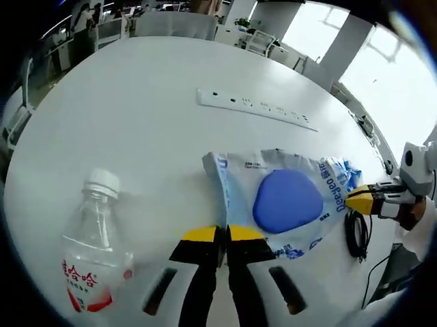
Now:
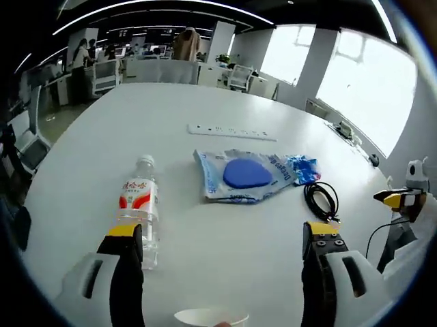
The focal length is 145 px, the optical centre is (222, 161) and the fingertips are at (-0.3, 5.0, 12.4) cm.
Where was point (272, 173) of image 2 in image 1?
[323, 198]
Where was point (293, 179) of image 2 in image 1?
[345, 210]
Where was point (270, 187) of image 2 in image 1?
[319, 227]
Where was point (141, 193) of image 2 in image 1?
[92, 296]
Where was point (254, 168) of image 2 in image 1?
[302, 189]
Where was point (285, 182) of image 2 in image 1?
[337, 216]
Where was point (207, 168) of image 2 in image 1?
[228, 190]
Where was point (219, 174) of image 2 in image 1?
[247, 202]
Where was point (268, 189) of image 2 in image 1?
[316, 230]
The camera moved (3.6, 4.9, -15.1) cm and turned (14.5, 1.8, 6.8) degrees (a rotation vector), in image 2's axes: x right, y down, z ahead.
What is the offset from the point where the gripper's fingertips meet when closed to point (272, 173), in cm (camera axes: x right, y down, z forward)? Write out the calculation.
Same point in image 1: (323, 198)
Lens distortion: too large to triangulate
Depth ≈ 31.6 cm
Right of the camera ≈ 11.3 cm
Down from the camera ≈ 2.6 cm
From the fingertips = (right, down, depth) - fingertips = (11.3, 2.6, 31.6) - (-0.3, 5.0, 12.4) = (11.6, -2.4, 19.2) cm
Would the fingertips close on that exact spot? no
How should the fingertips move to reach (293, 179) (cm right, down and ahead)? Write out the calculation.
Same point in image 1: (345, 210)
Lens distortion: too large to triangulate
Depth ≈ 29.1 cm
Right of the camera ≈ 15.6 cm
Down from the camera ≈ 3.9 cm
From the fingertips = (right, down, depth) - fingertips = (15.6, 3.9, 29.1) - (-0.3, 5.0, 12.4) = (15.9, -1.1, 16.7) cm
Would the fingertips close on that exact spot? no
